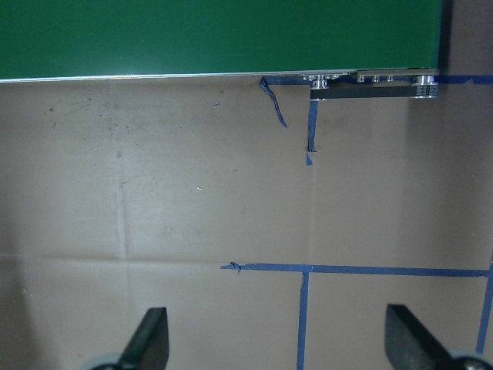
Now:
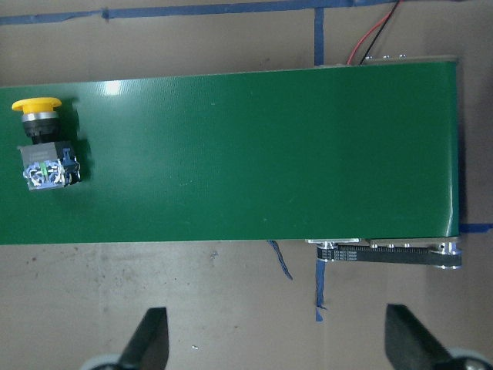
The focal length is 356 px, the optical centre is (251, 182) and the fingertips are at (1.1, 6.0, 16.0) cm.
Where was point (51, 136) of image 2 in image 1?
out of view
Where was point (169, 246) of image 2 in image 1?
[175, 97]
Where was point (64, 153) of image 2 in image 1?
out of view
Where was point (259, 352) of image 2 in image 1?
[255, 192]
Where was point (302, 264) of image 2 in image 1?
[296, 111]
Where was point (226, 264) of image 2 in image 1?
[228, 113]
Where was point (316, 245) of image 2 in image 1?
[309, 88]
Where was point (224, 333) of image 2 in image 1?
[225, 176]
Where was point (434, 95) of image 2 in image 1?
out of view
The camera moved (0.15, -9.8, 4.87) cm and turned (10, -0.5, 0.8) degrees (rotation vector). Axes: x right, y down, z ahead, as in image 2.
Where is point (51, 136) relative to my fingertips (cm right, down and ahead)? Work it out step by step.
Same point in image 1: out of view, so can't triangulate
Depth by eye ≈ 31.7 cm
Right of the camera = (x - centre x) · depth / focal length = (51 - 251) · 31.7 / 356 = -17.8 cm
Down from the camera = (y - centre y) · depth / focal length = (136 - 182) · 31.7 / 356 = -4.1 cm
Offset = (right, down, depth) - fingertips = (-17.8, -4.1, 31.7) - (1.1, 6.0, 16.0) = (-18.9, -10.1, 15.7) cm
Between the fingers? no
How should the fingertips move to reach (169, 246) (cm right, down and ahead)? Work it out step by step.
Same point in image 1: (175, 97)
Lens distortion: small
Corrected for the turn = (175, 97) rotated by (-10, 0.5, -0.8) degrees = (179, 162)
Parallax in y = 162 - 246 = -84 px
Pixels from centre = 162 - 182 = -20 px
Depth = (focal length · move down - pixels from centre · move ahead) / parallax = (356 · (-9.8) - (-20) · 4.87) / (-84) = (-3488.8 - (-97.4)) / (-84) = -3391.4 / (-84) = 40.4 cm
Right of the camera = (x - centre x) · depth / focal length = (169 - 251) · 40.4 / 356 = -9.3 cm
Down from the camera = (y - centre y) · depth / focal length = (246 - 182) · 40.4 / 356 = 7.3 cm
Offset = (right, down, depth) - fingertips = (-9.3, 7.3, 40.4) - (1.1, 6.0, 16.0) = (-10.4, 1.3, 24.4) cm
Between the fingers? no
